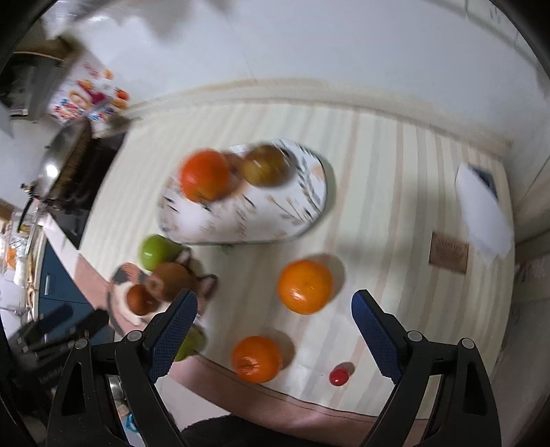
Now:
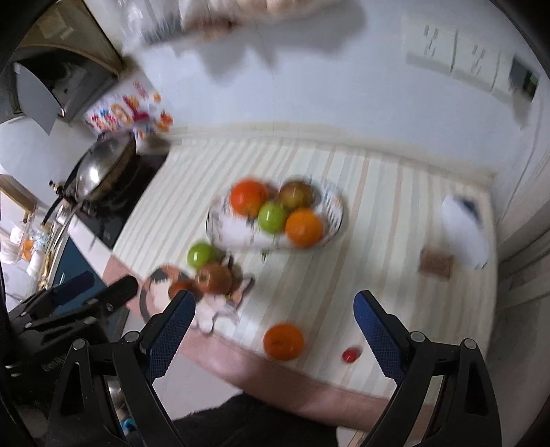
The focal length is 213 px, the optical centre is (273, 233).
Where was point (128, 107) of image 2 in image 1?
[83, 91]
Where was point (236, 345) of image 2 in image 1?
[205, 358]
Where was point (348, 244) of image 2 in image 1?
[336, 230]
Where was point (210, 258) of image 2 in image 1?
[164, 255]
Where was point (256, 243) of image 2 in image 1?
[217, 232]
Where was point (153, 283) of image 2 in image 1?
[116, 285]
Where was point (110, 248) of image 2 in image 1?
[77, 247]
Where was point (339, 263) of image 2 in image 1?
[325, 255]
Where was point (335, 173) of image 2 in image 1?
[315, 137]
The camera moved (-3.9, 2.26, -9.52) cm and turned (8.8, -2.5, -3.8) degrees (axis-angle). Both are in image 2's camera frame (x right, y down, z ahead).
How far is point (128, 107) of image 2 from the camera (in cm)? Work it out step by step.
Match in image 1: (83, 91)
Lens distortion: too large to triangulate
Depth by eye ≈ 57.1 cm
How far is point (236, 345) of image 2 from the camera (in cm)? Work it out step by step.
Match in image 1: (205, 358)
Lens distortion: too large to triangulate
Depth by eye ≈ 33.4 cm
